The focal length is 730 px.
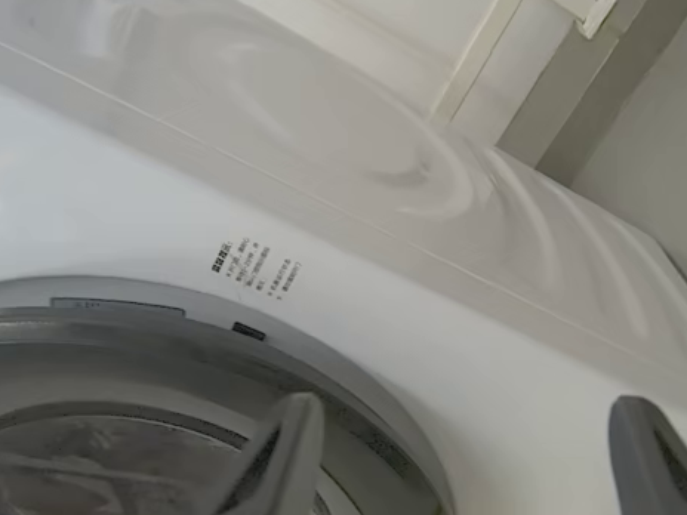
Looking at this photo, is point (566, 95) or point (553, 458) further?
point (566, 95)

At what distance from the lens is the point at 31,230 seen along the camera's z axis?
44.0cm

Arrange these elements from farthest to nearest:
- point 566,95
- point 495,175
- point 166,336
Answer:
point 566,95 > point 495,175 > point 166,336

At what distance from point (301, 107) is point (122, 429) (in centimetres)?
29.1

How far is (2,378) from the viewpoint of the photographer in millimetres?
446

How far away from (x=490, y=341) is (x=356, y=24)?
3.509 ft

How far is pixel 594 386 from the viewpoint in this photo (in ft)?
1.56

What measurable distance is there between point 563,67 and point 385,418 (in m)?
1.05

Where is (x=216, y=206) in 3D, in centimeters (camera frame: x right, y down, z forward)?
(-7.1, -2.7, 43.0)

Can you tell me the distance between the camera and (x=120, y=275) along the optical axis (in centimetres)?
45.3

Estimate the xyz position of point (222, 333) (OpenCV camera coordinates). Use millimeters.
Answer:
(-69, 45, 429)

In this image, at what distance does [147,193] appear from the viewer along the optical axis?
428 millimetres

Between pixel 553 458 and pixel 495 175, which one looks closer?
pixel 553 458

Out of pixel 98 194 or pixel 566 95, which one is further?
pixel 566 95

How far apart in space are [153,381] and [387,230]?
0.18 metres

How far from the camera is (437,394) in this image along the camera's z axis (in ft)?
1.59

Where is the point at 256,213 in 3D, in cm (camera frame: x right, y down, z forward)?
(-4.9, -2.4, 43.2)

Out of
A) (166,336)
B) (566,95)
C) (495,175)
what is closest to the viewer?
(166,336)

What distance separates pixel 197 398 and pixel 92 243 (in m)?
0.11

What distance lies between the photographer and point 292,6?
1408mm

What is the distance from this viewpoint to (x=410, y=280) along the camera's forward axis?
449 mm

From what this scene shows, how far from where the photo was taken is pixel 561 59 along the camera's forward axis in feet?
4.46

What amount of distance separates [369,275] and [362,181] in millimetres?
121
